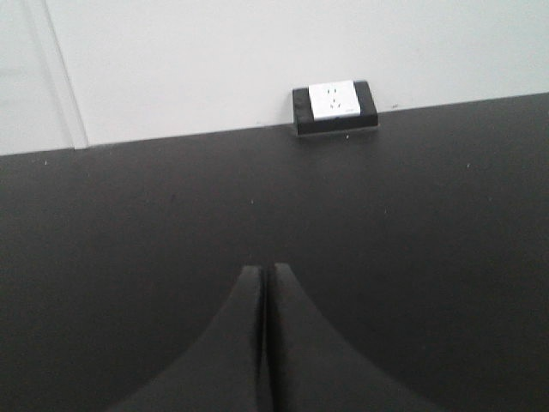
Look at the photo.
Prompt: What's the depth of the spot at pixel [84, 136] in this frame?
Response: That's 86.3 cm.

Prompt: The spot at pixel [488, 69]: more than 100 cm from the lens or not?
Response: no

Prompt: Say which is more distant from the camera: the spot at pixel [274, 142] or the spot at pixel [335, 236].
Response: The spot at pixel [274, 142], it's more distant.

Prompt: Which is the more faraway one, the spot at pixel [383, 35] or the spot at pixel [517, 267]?
Response: The spot at pixel [383, 35] is the more distant one.

